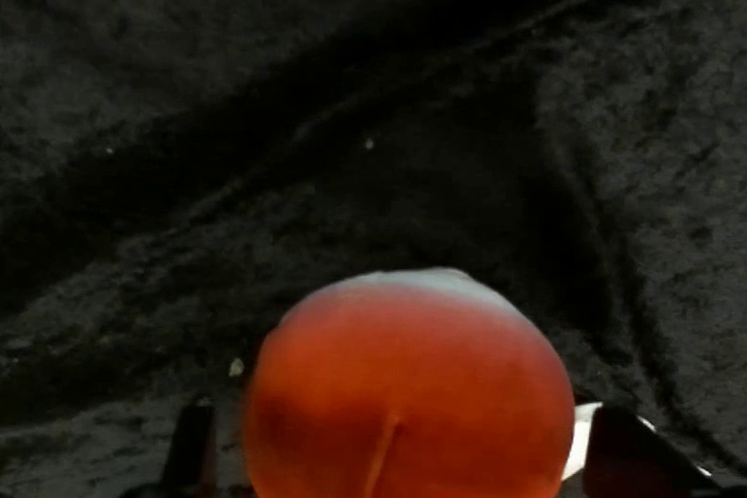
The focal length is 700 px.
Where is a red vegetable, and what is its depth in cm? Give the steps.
Location: (406, 428)
Edges: (253, 373), (563, 468)
Size in pixels = √((563 - 253)² + (468 - 373)²) = 324 px
True size ≈ 6.9 cm
Distance = focal length × true size / size in pixels = 700 × 6.9 / 324 = 14.9 cm
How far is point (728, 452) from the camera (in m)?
0.221
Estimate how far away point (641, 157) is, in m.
0.167
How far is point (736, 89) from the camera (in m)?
0.159
